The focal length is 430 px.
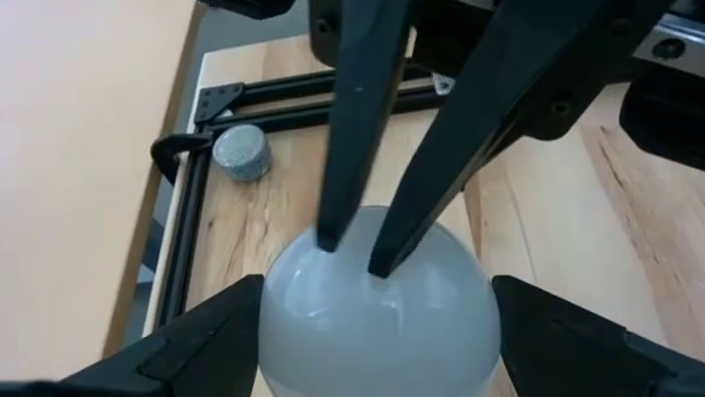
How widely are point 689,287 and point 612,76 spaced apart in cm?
35.2

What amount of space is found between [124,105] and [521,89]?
633 millimetres

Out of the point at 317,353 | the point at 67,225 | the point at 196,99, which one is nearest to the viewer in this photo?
the point at 317,353

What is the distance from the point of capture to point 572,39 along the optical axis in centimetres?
9.2

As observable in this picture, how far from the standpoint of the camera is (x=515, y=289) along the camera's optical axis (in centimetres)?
9.5

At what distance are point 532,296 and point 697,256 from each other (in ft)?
1.267

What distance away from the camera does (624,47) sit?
0.099m

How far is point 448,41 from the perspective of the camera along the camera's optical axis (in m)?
0.138

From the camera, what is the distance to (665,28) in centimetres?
11.3

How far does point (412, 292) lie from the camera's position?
0.300 ft

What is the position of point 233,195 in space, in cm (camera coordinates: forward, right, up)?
(49.2, -13.6, 0.3)

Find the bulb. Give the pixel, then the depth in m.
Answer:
(376, 328), 0.090 m

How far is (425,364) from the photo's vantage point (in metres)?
0.089

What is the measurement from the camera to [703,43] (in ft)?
0.368

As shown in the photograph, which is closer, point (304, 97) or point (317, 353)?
point (317, 353)

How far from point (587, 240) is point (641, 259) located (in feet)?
0.148

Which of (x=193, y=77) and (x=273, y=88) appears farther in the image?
(x=193, y=77)

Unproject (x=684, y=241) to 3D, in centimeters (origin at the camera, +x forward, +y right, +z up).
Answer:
(38.3, 29.2, -3.8)
